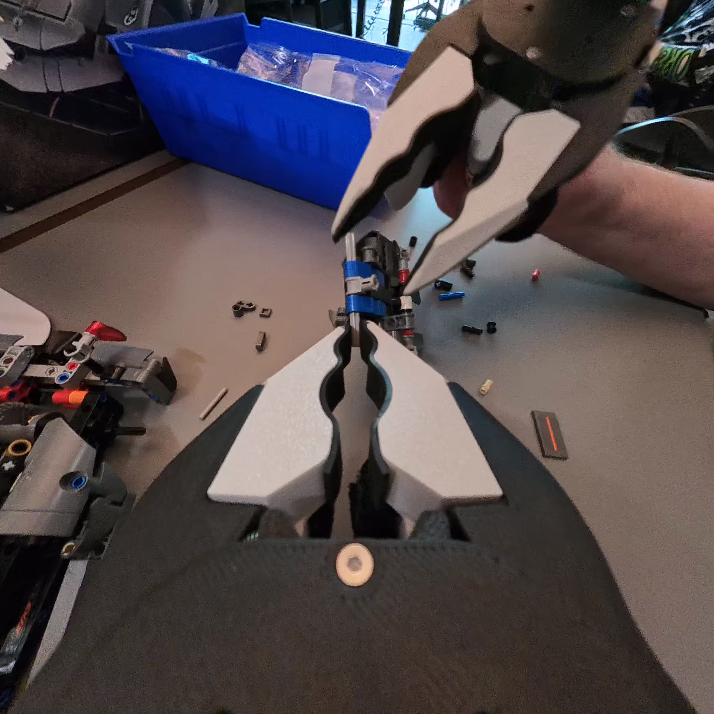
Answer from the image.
How far away does the small blue-and-black Lego subassembly at (376, 286) sit from the point where this was shot?
A. 14.5 cm B. 7.9 cm
Answer: A.
How far away does the surface at (355, 114) sit from the point where this was shot?
A. 15.8 cm B. 24.6 cm
Answer: B.
How far away does the tabletop at (193, 247) sit from the point where this was shot?
A. 28.2 cm B. 64.2 cm C. 42.6 cm
Answer: A.
How far away does the surface at (308, 158) sit from the point where this was shot?
A. 29.8 cm B. 123.2 cm C. 250.5 cm D. 60.6 cm
Answer: A.
How far away does the surface at (523, 472) sit from the point where this was shot?
A. 6.8 cm B. 4.2 cm
Answer: A.
How far away does the surface at (144, 135) sit from the point where this was shot?
A. 18.1 cm B. 35.6 cm
Answer: B.
Pick the nearer of the surface at (151, 148) and the surface at (173, 325).
A. the surface at (151, 148) B. the surface at (173, 325)
Answer: B.
How far away does the surface at (41, 284) sit from the point where this was shot?
A. 24.1 cm B. 38.4 cm
Answer: A.
